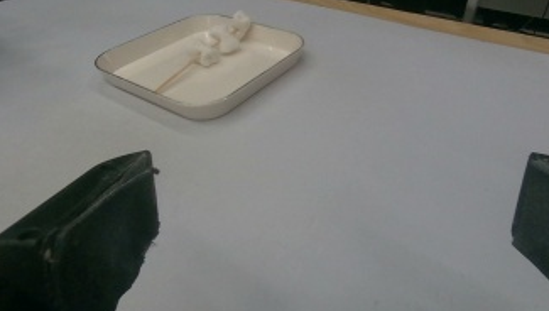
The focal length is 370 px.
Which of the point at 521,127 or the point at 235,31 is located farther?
the point at 235,31

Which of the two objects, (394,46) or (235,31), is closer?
(394,46)

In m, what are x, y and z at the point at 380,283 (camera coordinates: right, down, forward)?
(0.052, 0.062, 0.176)

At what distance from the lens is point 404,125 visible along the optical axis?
0.268 metres

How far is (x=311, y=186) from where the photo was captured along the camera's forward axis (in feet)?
0.743

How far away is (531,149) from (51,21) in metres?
0.530

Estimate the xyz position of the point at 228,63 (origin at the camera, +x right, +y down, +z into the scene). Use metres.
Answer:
(-0.043, -0.088, 0.353)

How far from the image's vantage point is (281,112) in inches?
11.36

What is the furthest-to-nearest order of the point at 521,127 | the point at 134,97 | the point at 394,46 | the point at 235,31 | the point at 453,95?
the point at 235,31, the point at 394,46, the point at 134,97, the point at 453,95, the point at 521,127

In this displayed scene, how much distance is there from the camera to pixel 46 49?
0.398 m

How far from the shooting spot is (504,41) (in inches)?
15.31

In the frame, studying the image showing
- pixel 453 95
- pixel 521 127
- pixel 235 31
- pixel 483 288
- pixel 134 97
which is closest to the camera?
pixel 483 288

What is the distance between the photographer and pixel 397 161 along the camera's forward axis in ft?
0.784

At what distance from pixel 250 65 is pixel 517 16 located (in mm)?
1528

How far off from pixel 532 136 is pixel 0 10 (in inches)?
24.65

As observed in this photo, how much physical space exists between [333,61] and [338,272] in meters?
0.224

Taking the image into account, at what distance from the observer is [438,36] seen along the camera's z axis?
37.9 cm

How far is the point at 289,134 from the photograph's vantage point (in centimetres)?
26.7

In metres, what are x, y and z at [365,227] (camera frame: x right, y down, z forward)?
(0.051, 0.040, 0.201)

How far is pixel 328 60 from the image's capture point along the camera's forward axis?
35.2cm

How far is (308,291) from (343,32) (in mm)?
306

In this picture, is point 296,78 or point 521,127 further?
point 296,78

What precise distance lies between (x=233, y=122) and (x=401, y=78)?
154 mm
